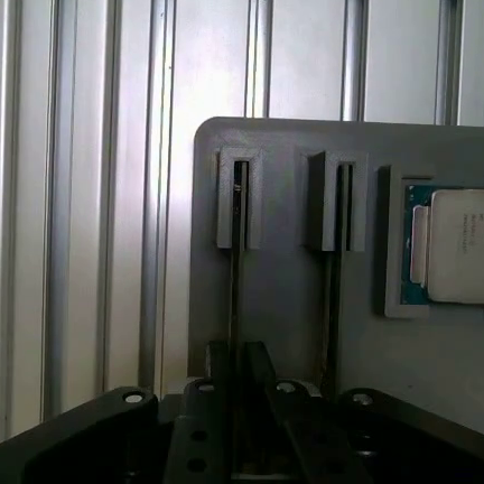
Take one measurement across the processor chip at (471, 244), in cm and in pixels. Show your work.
Physical size ~ 4.3 cm
Edges: (470, 303), (473, 189)
Size in pixels = sqrt((473 - 470)**2 + (303 - 189)**2) = 114 px
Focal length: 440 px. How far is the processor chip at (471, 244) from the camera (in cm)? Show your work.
Depth = focal length * physical size / size in pixels = 440 * 4.3 / 114 = 16.6 cm
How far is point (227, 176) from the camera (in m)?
0.15
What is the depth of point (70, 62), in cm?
18.2
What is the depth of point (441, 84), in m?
0.18
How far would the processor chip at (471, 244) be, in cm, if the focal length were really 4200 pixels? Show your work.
Depth = focal length * physical size / size in pixels = 4200 * 4.3 / 114 = 158.4 cm
